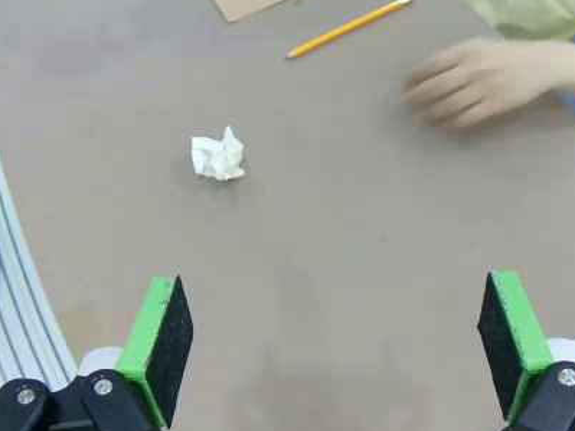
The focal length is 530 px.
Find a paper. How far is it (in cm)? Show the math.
Position in the image: (221, 153)
Endpoints: (192, 162), (242, 150)
Apparent size = sqrt((242 - 192)^2 + (162 - 150)^2) = 51 px
Real size ≈ 5.3 cm
Distance from the camera = focal length * real size / apparent size = 530 * 5.3 / 51 = 55.1 cm
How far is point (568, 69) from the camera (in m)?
0.511
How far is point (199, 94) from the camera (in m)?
0.561
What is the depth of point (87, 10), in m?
0.613
